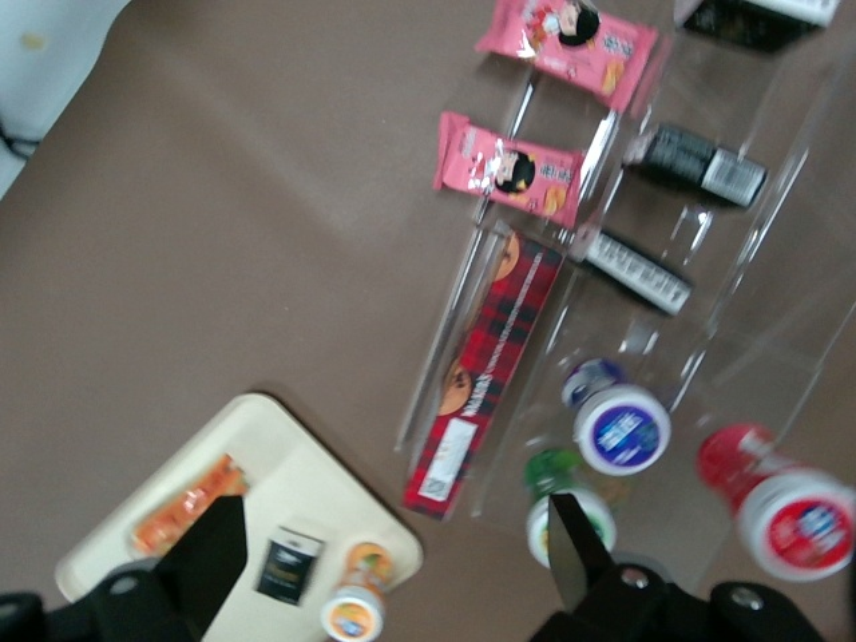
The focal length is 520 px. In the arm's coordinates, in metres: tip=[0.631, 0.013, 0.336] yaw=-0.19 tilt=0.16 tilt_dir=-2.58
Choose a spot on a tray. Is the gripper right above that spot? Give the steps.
Tray: pixel (246, 440)
Where the gripper would land: (466, 293)
Error right in the picture ≈ -0.235 m
Error up in the picture ≈ -0.157 m
Picture right, in the arm's axes = (cos(yaw), sin(yaw)) = (cos(-0.19), sin(-0.19)) = (0.982, -0.189)
Picture up, in the arm's axes = (-sin(yaw), cos(yaw)) = (0.189, 0.982)
Move = error right × picture right + error up × picture up = -0.235 × (0.982, -0.189) + (-0.157) × (0.189, 0.982) = (-0.260, -0.110) m
Goal = tip + move = (0.631, 0.013) + (-0.260, -0.110) = (0.371, -0.097) m
Distance to move = √((-0.260)² + (-0.110)²) = 0.282 m
Lined up (within 0.02 m)? 0.282 ≥ 0.02, so no
